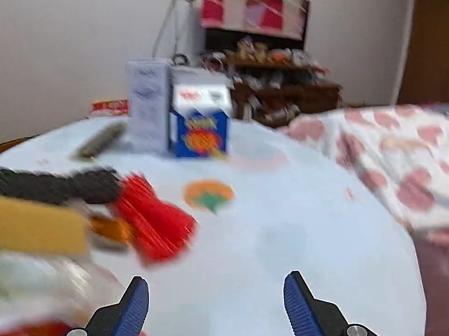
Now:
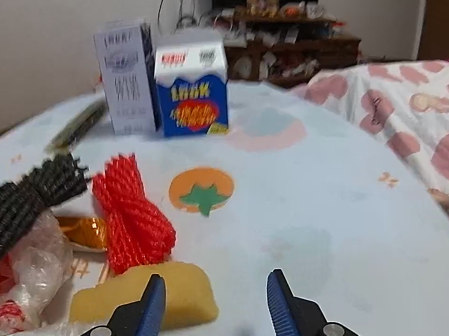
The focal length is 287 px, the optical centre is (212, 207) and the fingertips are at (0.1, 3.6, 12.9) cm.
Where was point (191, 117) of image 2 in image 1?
[199, 143]
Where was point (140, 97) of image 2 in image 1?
[158, 123]
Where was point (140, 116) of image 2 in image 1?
[156, 139]
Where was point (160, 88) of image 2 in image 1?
[179, 117]
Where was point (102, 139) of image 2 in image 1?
[122, 155]
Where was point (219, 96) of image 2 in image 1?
[222, 128]
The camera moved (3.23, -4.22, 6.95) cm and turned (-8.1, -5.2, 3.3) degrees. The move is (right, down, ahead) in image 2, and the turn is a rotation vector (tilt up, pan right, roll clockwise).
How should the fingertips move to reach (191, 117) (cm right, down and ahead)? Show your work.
Match in image 1: (199, 143)
Lens distortion: small
Without the rotation = (199, 143) rotated by (8.1, 5.2, -3.3) degrees = (220, 99)
Parallax in x = 220 − 191 = 29 px
Pixels from centre = 220 − 212 = 8 px
Depth = (focal length × move right − pixels from centre × move ahead) / parallax = (287 × 3.23 − 8 × 6.95) / 29 = (927.01 − 55.6) / 29 = 871.41 / 29 = 30.0 cm
Right of the camera ≈ -2.3 cm
Down from the camera ≈ -9.7 cm
Offset = (right, down, depth) − fingertips = (-2.3, -9.7, 30.0) − (0.1, 3.6, 12.9) = (-2.4, -13.3, 17.1) cm
If I closed now, would that point be between the fingertips? no
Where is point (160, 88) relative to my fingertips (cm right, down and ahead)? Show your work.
Match in image 1: (179, 117)
Lens distortion: large, but it has little effect on this depth
Without the rotation = (179, 117) rotated by (8.1, 5.2, -3.3) degrees = (198, 72)
Parallax in x = 198 − 160 = 38 px
Pixels from centre = 198 − 212 = -14 px
Depth = (focal length × move right − pixels from centre × move ahead) / parallax = (287 × 3.23 − (-14) × 6.95) / 38 = (927.01 − (-97.3)) / 38 = 1024.31 / 38 = 27.0 cm
Right of the camera ≈ -5.3 cm
Down from the camera ≈ -12.1 cm
Offset = (right, down, depth) − fingertips = (-5.3, -12.1, 27.0) − (0.1, 3.6, 12.9) = (-5.4, -15.7, 14.1) cm
If I closed now, would that point be between the fingertips? no
